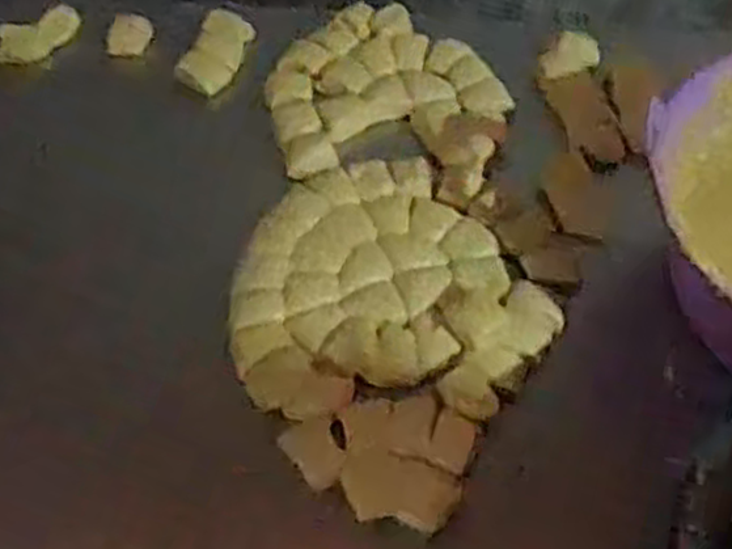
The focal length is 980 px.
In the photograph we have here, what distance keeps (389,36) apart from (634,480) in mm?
412

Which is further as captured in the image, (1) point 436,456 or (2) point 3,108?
(2) point 3,108

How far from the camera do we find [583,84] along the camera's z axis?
813mm

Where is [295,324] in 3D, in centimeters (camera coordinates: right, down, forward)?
(-4.6, 3.4, 66.5)

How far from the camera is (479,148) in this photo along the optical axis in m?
0.765

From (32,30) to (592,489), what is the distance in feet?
1.881

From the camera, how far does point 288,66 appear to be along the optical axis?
81.3 cm

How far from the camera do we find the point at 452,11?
117.6 centimetres

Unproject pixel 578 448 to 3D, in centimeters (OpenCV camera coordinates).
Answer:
(14.0, 11.4, 63.7)

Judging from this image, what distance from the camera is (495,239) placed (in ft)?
2.342

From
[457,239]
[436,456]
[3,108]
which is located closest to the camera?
[436,456]

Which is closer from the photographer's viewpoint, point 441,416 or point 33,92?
point 441,416

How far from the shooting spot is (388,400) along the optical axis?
641 mm

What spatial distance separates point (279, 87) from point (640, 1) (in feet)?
1.827

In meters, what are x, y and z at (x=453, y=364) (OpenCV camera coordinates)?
(0.060, 0.061, 0.655)

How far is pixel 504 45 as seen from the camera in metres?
1.206

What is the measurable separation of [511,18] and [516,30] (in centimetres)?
1.8

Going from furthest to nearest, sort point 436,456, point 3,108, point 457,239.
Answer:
point 3,108
point 457,239
point 436,456

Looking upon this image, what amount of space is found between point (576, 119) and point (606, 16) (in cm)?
44.0

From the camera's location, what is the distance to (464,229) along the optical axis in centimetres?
71.6

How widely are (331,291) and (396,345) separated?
60 mm

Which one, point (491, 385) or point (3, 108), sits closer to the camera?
point (491, 385)

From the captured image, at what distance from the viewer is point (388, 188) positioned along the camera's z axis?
0.735m
